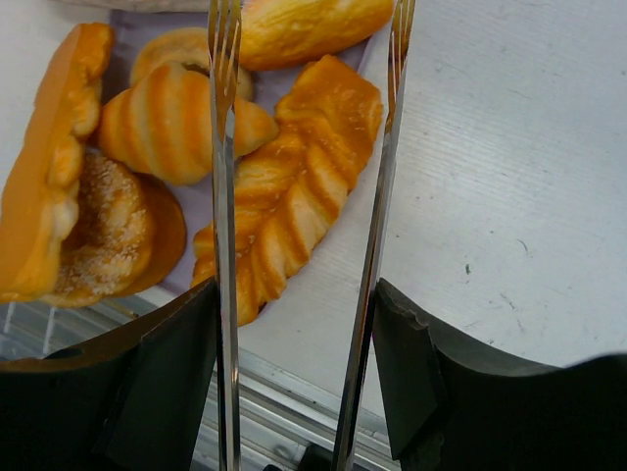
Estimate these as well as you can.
closer to camera (the spot at 102,336 vs the braided loaf at 294,196): spot at 102,336
viewer distance to the lavender tray at 196,211 (mm): 345
camera range gap the spot at 480,146 over the spot at 121,415 (mm): 223
sensor-to-spot at 137,108 distance (mm): 249
closest between the spot at 324,445 and the spot at 50,223: spot at 50,223
